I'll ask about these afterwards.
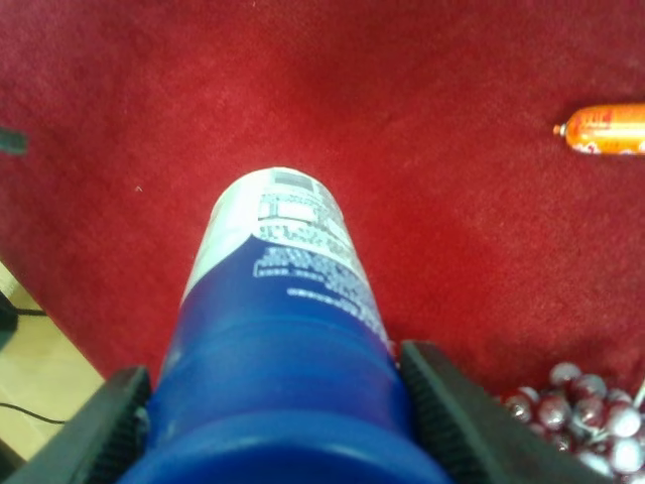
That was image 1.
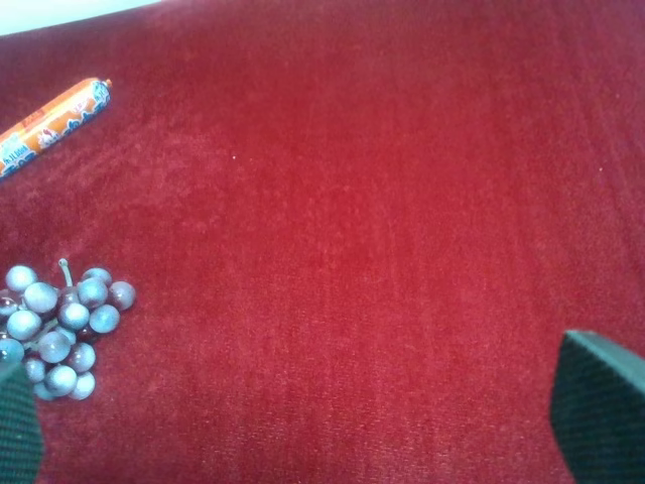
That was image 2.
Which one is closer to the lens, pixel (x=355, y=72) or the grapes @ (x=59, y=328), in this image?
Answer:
grapes @ (x=59, y=328)
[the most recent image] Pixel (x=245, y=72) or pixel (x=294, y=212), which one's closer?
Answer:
pixel (x=294, y=212)
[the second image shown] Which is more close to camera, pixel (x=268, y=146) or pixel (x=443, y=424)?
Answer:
pixel (x=443, y=424)
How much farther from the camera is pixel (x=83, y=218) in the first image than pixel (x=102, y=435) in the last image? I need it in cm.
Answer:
11.9
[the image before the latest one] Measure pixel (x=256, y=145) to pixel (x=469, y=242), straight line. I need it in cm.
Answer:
17.5
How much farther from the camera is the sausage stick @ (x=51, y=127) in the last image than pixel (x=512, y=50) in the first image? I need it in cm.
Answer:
10.7
